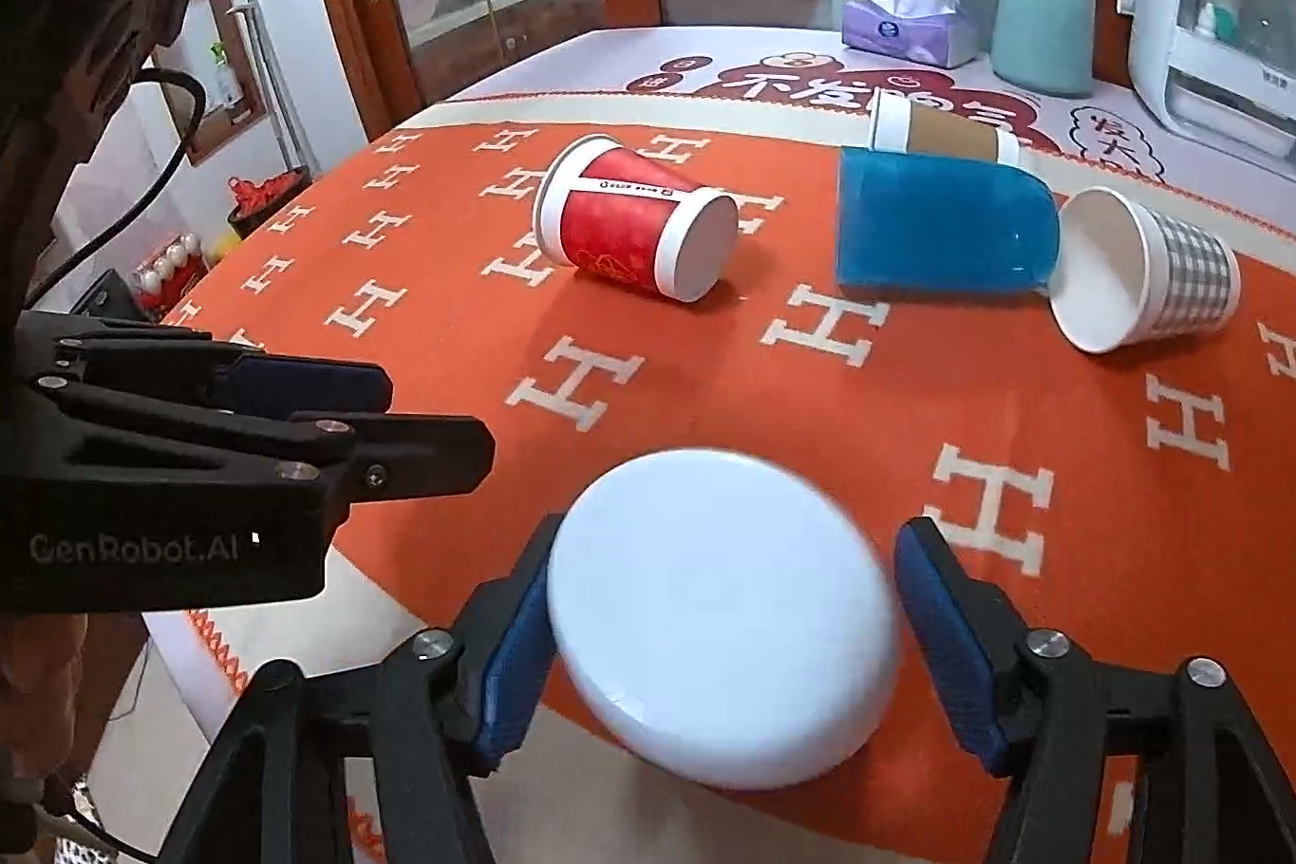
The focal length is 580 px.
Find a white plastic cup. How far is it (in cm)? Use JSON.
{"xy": [1136, 274], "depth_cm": 20.0}
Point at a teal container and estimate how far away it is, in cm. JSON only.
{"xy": [1046, 9], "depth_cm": 42.6}
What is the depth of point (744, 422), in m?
0.225
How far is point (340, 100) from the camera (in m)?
1.206
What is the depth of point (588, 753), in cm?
14.2
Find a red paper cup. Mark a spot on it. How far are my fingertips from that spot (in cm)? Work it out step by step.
Where the fingertips would meet: pixel (741, 545), depth ≈ 12.9 cm
Red paper cup: pixel (614, 214), depth ≈ 24.5 cm
Ahead = object depth − fingertip depth = 24.5 − 12.9 = 11.6 cm
Right of the fingertips ≈ -5.5 cm
Down from the fingertips ≈ -11.2 cm
Straight-line distance = √(ahead² + right² + down²) = √(11.6² + (-5.5)² + (-11.2)²) = 17.0 cm
